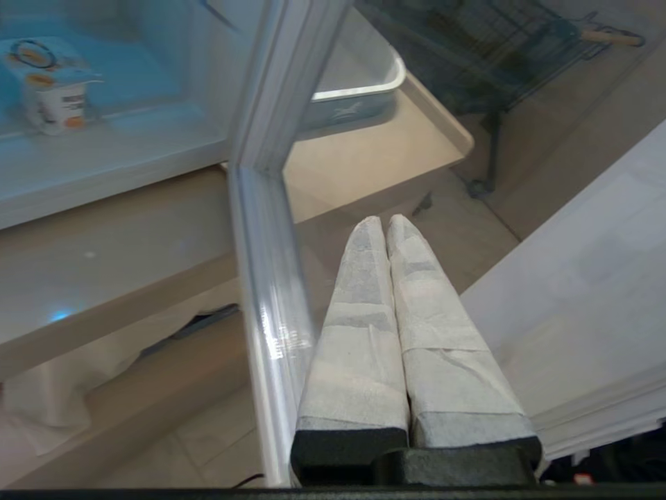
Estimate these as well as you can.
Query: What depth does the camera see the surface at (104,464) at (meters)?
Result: about 0.971m
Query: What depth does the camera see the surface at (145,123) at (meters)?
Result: about 0.483m
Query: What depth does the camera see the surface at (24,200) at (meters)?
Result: about 0.396m
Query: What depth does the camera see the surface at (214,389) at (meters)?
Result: about 1.090m
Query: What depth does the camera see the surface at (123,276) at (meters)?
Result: about 0.437m
